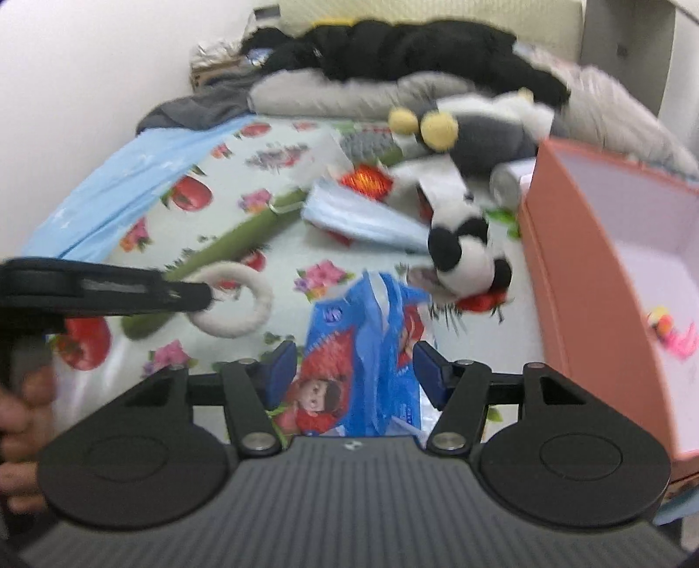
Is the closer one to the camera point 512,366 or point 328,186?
point 512,366

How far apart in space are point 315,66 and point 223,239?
66.9 cm

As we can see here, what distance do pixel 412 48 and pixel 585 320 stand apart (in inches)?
26.60

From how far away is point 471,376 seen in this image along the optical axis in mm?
83

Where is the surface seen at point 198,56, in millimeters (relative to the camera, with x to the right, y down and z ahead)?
(-905, -1240, 1422)

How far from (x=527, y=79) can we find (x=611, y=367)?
1.941 ft

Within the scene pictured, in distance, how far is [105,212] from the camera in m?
0.440

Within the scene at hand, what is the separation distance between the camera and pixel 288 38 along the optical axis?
152.0cm

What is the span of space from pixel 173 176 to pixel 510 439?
601 millimetres

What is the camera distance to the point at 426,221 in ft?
1.253

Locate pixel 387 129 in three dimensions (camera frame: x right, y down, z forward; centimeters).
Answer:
(6.6, -27.7, 59.5)

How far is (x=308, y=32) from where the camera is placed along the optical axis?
858 mm

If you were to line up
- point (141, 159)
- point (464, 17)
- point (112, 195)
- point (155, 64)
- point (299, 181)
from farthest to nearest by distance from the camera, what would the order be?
point (464, 17), point (155, 64), point (141, 159), point (112, 195), point (299, 181)

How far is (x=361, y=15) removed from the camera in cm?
145.3

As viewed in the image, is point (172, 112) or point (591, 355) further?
point (172, 112)

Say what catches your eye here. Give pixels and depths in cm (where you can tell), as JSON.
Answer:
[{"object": "small panda plush", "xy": [462, 249], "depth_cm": 27.3}, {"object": "open orange box", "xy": [568, 244], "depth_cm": 23.1}, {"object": "blue plastic packet", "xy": [358, 331]}]

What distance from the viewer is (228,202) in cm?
43.3

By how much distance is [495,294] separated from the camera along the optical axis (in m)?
0.300
